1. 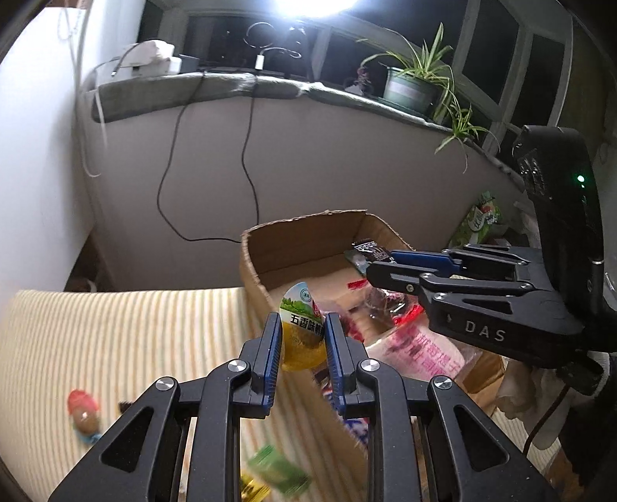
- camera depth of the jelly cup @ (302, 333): 109 mm
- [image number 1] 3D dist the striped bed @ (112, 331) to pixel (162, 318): 56 mm
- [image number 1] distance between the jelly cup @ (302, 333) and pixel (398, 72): 637 mm
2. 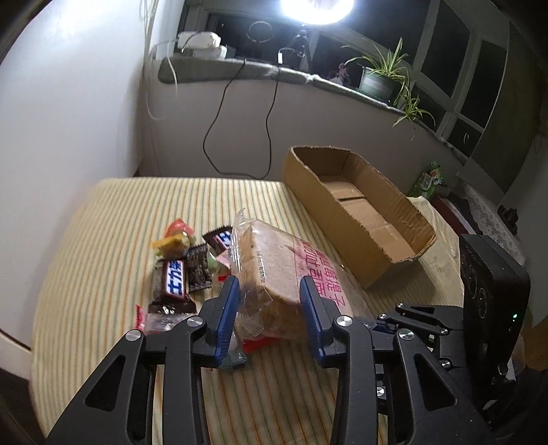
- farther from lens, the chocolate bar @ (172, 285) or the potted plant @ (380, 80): the potted plant
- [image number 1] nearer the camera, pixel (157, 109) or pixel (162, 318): pixel (162, 318)
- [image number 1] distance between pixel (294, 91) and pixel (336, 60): 837 mm
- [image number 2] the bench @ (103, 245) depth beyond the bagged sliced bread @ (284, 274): 75 mm
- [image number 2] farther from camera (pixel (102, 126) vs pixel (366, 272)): pixel (102, 126)
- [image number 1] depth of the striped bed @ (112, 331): 160 mm
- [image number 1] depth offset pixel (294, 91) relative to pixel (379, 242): 88 mm
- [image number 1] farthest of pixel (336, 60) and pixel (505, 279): pixel (336, 60)
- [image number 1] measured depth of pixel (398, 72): 449 mm
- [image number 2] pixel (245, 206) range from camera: 300 mm
